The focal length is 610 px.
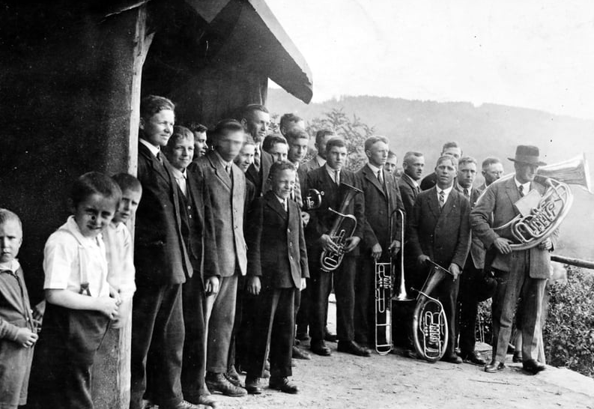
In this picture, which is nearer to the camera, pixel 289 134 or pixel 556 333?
pixel 289 134

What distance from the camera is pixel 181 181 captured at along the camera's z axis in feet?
14.1

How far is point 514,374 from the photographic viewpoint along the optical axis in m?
6.15

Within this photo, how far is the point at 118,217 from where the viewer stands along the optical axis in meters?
3.51

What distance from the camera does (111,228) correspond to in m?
3.50

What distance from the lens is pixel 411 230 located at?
6855 millimetres

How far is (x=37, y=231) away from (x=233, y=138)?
1.67 m

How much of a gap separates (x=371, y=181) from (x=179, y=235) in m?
3.27

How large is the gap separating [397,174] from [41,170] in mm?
7339

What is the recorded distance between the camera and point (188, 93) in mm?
6800

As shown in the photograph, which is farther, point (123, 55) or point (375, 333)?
point (375, 333)

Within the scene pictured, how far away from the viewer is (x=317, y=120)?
1153cm

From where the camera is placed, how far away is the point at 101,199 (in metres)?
3.25

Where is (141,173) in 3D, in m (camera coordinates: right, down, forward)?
(-1.00, -0.20, 3.88)

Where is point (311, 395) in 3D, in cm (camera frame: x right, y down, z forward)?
(12, 157, 498)

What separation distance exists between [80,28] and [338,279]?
3.91 meters

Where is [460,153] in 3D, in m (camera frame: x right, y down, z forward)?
(2.04, -0.63, 7.59)

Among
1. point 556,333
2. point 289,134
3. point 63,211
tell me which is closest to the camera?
point 63,211

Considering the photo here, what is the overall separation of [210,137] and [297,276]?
147cm

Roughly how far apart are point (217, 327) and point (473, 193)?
3971mm

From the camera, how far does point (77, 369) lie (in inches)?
123

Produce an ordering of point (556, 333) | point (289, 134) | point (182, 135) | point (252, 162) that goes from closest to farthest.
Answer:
point (182, 135) < point (252, 162) < point (289, 134) < point (556, 333)

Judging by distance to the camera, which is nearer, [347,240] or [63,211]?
[63,211]
